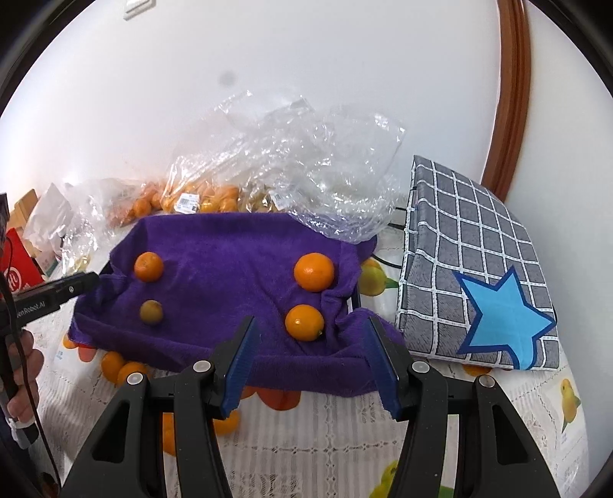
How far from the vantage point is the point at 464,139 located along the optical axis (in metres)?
0.389

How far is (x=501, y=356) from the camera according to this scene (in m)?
0.164

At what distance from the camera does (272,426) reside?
153 mm

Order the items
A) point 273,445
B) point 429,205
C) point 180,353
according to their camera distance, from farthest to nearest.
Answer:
point 429,205 → point 180,353 → point 273,445

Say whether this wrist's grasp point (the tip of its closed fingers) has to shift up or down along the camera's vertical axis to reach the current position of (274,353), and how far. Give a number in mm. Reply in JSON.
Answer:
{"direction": "down", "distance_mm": 46}

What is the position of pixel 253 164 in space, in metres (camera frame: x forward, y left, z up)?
(0.374, 0.101, 0.165)

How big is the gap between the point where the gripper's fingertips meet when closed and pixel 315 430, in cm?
10.1

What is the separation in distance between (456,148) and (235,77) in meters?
0.481

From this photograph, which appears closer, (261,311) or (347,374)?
(347,374)

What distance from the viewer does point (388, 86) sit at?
339 millimetres

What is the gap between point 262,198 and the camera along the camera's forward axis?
1.143ft

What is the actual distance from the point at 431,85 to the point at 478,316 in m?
0.428

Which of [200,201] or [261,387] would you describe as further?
[200,201]

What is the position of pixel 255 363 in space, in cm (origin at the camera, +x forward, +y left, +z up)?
(16.4, 4.3, -7.8)

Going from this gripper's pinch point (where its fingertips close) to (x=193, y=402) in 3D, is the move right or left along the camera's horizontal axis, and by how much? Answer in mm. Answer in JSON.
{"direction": "left", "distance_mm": 37}

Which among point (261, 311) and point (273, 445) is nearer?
point (273, 445)

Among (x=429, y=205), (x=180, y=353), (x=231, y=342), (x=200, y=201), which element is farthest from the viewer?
(x=200, y=201)

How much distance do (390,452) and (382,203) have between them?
0.278 metres

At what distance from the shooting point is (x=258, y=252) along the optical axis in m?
0.302

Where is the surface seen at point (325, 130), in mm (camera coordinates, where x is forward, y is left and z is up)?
(226, -14, 139)

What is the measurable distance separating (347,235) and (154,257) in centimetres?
24.4

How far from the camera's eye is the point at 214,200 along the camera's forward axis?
1.178 ft

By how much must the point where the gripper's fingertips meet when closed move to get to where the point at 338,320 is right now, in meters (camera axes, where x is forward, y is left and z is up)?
(0.082, -0.024, -0.018)

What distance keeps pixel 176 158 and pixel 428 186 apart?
45.0 cm

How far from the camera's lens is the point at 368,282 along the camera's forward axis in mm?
276

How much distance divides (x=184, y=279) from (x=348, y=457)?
26.0cm

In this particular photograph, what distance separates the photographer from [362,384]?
168mm
